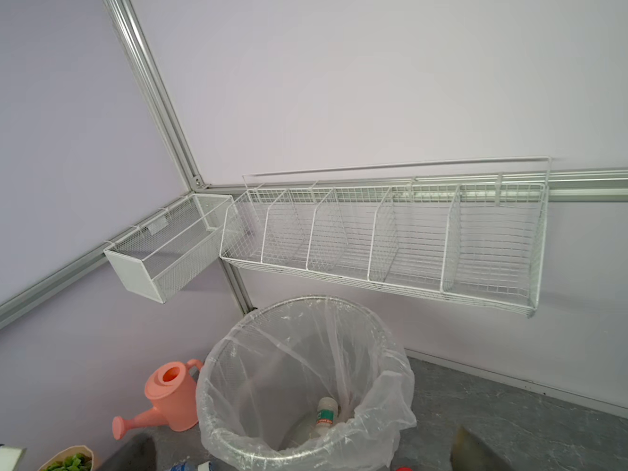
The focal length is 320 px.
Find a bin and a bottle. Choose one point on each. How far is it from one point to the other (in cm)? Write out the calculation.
Bin: pixel (286, 458), depth ≈ 34.0 cm
Bottle: pixel (326, 410), depth ≈ 60.7 cm
Difference in the image plane ≈ 8.9 cm
Depth difference = 60.7 − 34.0 = 26.7 cm
Straight-line distance = √(difference in the image plane² + depth difference²) = √(8.9² + 26.7²) = 28.1 cm
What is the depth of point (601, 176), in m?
0.390
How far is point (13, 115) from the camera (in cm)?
55.5
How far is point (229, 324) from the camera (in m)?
0.987
